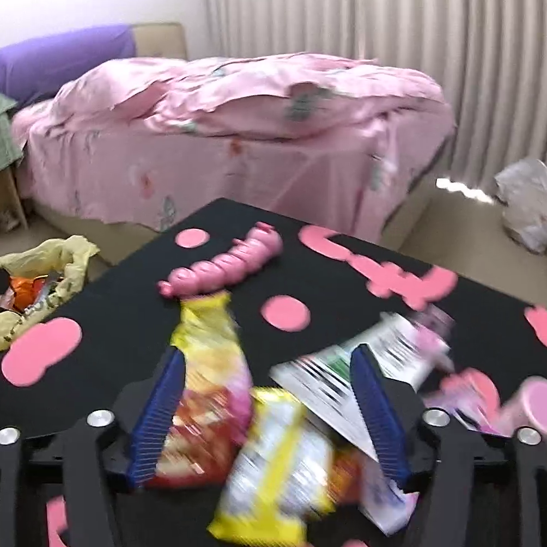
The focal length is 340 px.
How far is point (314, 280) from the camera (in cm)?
36.6
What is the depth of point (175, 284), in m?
0.317
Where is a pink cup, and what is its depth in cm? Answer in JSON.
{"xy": [539, 409], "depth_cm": 15.9}
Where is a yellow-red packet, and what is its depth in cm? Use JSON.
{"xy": [207, 382], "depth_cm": 23.8}
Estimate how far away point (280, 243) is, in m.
0.418
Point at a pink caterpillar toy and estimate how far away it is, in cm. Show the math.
Location: (223, 267)
Edge pixels: (215, 255), (232, 285)
Apparent span = sqrt((232 - 215)**2 + (285 - 255)**2) = 34 px
True span ~ 3.6 cm
Depth = focal length * true span / apparent span = 340 * 3.6 / 34 = 36.0 cm
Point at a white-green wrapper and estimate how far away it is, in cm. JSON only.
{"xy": [338, 382], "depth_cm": 18.3}
